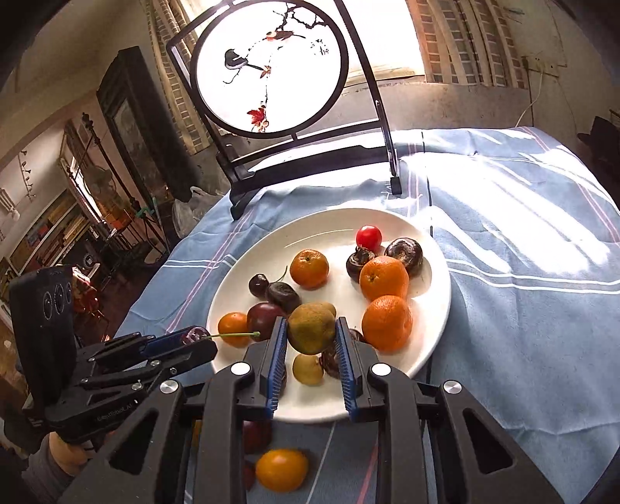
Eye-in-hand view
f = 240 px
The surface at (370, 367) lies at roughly 7.9 centimeters from the camera.
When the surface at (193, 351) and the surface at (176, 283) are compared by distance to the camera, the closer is the surface at (193, 351).
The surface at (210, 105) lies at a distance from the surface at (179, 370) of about 47.0 centimeters.
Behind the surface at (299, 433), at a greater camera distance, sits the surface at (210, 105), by 20.6 centimeters.
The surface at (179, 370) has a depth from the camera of 13.2 centimeters.
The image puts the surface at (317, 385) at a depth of 18.5 centimeters.
